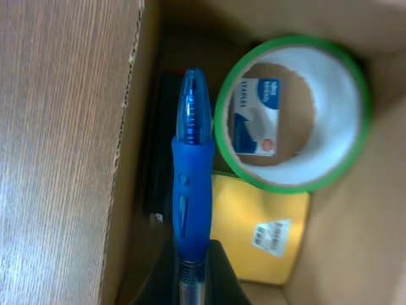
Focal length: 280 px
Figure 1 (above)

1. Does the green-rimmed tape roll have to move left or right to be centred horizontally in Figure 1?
Left.
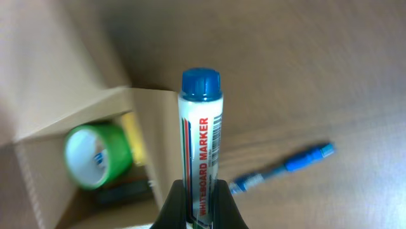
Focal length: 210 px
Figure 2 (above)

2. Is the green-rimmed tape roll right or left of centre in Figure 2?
Left.
